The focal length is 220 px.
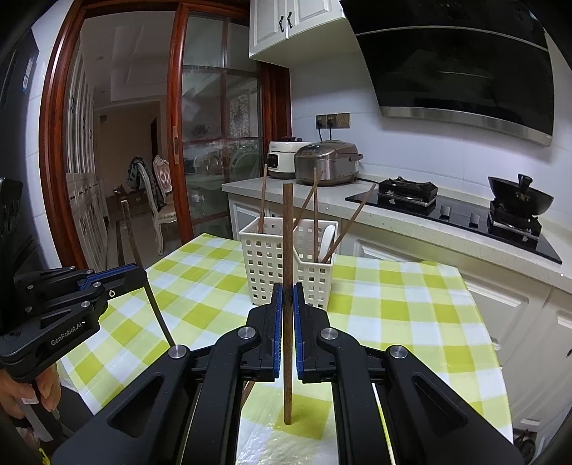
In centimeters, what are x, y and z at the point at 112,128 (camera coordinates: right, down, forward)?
(-392.1, -243.3, 333.4)

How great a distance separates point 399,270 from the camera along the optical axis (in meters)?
0.491

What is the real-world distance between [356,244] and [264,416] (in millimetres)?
606

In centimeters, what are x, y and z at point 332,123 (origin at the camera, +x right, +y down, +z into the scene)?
(28.5, -71.1, 124.6)

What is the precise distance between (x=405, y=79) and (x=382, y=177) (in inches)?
22.07

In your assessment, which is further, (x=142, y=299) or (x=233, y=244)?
(x=233, y=244)

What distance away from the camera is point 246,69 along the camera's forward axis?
1231 mm

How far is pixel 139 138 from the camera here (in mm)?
3977

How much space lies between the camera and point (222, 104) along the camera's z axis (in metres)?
1.224

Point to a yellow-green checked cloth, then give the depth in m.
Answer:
(394, 304), 0.378 m

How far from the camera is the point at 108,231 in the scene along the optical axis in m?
3.071

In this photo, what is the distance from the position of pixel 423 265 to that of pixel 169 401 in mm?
605

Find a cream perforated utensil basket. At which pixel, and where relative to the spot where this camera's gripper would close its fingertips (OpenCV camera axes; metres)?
[265,268], offset (-0.037, 0.015, 0.229)

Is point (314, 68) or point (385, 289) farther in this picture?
point (314, 68)

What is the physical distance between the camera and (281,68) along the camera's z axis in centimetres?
129.9

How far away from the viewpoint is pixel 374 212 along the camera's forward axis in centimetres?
61.6

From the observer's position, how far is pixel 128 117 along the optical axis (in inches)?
139.22

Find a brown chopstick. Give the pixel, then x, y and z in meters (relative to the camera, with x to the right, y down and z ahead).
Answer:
(288,232), at (0.000, -0.002, 0.123)

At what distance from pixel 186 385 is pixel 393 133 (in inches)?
49.80

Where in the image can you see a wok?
(519, 199)

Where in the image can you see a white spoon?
[326, 237]

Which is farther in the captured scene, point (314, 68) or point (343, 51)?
point (314, 68)
